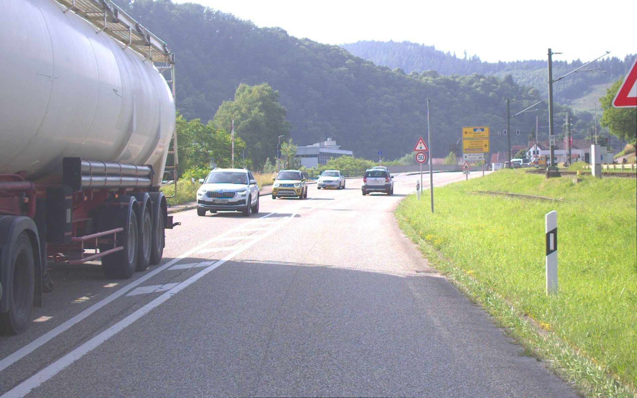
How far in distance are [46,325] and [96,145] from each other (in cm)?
391

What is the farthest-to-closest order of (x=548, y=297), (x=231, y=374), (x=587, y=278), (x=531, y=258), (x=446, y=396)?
1. (x=531, y=258)
2. (x=587, y=278)
3. (x=548, y=297)
4. (x=231, y=374)
5. (x=446, y=396)

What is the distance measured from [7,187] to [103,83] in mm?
2568

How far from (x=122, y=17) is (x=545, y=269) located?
683 centimetres

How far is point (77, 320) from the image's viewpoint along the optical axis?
452 inches

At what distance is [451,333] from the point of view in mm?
10829

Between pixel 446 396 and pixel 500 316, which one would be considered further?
pixel 500 316

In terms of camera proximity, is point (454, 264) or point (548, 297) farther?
point (454, 264)

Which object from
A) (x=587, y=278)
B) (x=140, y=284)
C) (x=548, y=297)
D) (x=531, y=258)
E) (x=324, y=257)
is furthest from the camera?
(x=324, y=257)

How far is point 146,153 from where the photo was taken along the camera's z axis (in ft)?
60.9

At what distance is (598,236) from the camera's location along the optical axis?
20.6 metres

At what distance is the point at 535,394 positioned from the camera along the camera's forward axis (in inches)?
311

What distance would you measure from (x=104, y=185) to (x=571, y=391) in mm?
7715

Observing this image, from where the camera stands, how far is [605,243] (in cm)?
1926

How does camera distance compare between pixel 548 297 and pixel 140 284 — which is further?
pixel 140 284

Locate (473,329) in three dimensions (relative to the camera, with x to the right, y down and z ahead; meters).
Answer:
(1.55, 1.31, 11.17)

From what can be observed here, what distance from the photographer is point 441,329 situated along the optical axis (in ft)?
36.3

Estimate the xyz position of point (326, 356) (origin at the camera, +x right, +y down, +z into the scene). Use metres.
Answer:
(0.09, 1.33, 9.40)

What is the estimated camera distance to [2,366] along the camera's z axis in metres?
8.74

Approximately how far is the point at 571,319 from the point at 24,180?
5.61m

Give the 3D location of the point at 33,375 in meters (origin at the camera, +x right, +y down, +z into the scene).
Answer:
(-2.07, 1.31, 8.33)

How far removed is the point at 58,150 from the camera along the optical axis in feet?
42.6

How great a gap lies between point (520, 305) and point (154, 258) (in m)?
7.77
